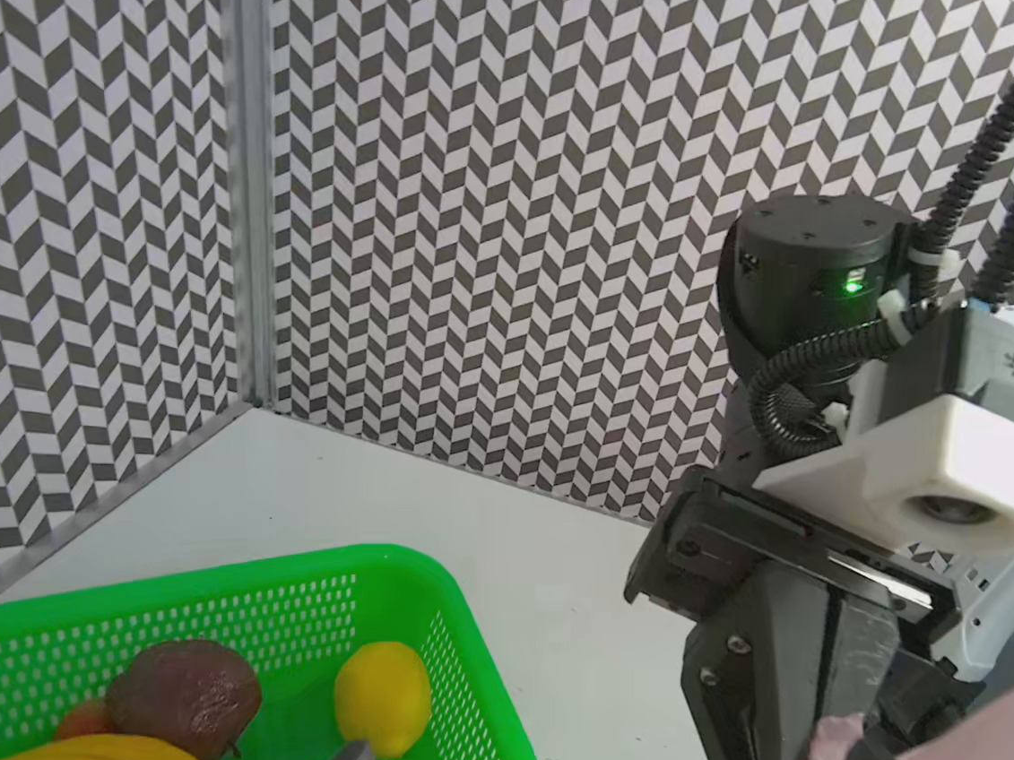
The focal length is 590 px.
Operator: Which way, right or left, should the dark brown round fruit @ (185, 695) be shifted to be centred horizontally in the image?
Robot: Right
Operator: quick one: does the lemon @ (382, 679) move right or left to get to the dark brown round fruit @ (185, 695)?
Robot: Left
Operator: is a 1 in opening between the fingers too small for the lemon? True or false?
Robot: True
